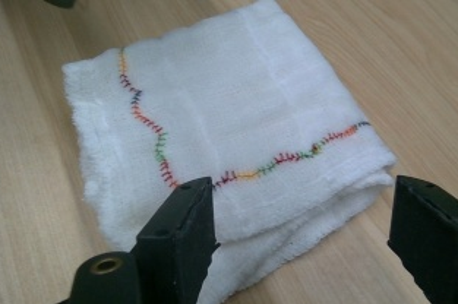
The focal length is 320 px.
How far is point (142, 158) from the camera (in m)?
0.135
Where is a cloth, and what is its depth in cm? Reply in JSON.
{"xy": [218, 101], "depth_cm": 15.7}
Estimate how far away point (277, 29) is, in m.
0.182
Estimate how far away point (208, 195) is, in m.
0.094
